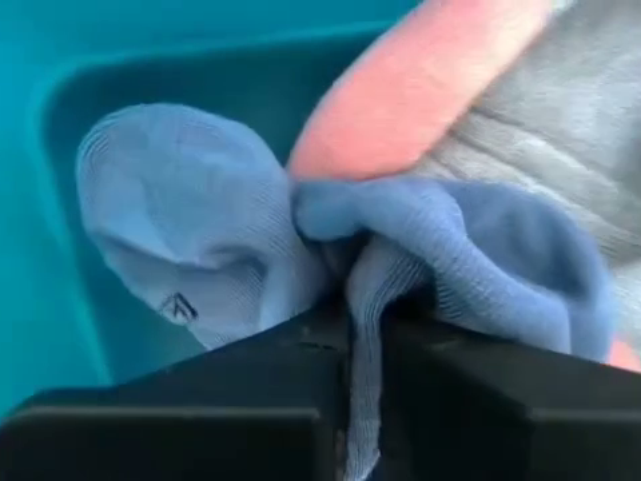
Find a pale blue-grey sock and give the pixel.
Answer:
[192, 241]

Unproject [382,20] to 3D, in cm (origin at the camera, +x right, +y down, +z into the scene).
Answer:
(1.5, -5.3, 10.4)

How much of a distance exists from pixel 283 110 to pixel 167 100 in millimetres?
28

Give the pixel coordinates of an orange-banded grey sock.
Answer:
(578, 122)

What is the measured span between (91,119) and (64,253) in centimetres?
3.4

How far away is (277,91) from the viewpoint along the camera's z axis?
10.7 centimetres

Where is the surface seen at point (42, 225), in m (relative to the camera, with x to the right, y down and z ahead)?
(-0.069, -0.004, 0.105)

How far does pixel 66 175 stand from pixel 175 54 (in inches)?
1.55

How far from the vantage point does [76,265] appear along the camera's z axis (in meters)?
0.11

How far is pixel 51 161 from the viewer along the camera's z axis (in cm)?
10.2

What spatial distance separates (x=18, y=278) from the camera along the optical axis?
10.8cm

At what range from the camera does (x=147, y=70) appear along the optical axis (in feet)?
0.33

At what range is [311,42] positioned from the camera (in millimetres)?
104

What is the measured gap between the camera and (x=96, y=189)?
99 millimetres

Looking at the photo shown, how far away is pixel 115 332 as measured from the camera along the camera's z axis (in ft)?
0.38

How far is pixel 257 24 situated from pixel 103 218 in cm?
5.8
